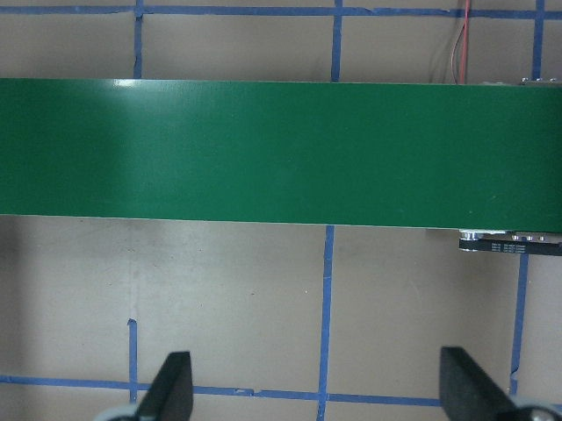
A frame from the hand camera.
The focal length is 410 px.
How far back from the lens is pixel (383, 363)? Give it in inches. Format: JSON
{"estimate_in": 20.2}
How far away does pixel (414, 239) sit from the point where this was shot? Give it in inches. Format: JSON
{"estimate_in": 19.6}
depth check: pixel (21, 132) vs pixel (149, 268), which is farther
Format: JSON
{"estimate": "pixel (149, 268)"}
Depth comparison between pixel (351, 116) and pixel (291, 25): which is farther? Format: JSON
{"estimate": "pixel (291, 25)"}
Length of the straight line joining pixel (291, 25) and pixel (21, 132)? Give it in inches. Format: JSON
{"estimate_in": 13.0}
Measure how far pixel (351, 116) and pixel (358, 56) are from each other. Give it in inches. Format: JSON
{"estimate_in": 4.3}
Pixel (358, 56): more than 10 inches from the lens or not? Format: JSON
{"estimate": true}
